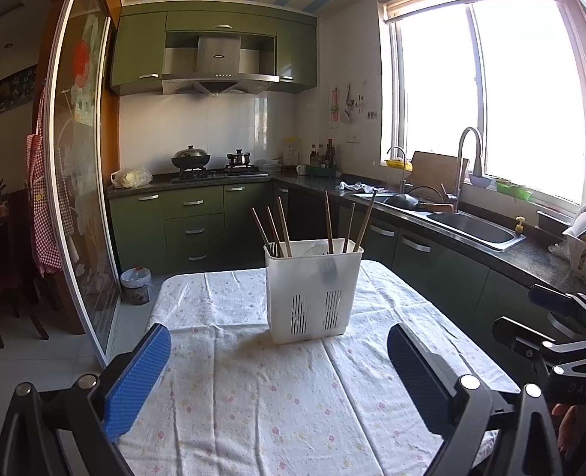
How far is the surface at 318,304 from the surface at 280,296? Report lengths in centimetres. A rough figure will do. Close to 7 cm.
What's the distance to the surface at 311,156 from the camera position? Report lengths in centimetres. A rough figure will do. It's roughly 221 cm from the lens.
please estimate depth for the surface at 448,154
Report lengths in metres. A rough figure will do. Depth: 1.36 m.
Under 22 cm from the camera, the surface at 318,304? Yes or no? No.
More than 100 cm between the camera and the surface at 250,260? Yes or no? Yes.
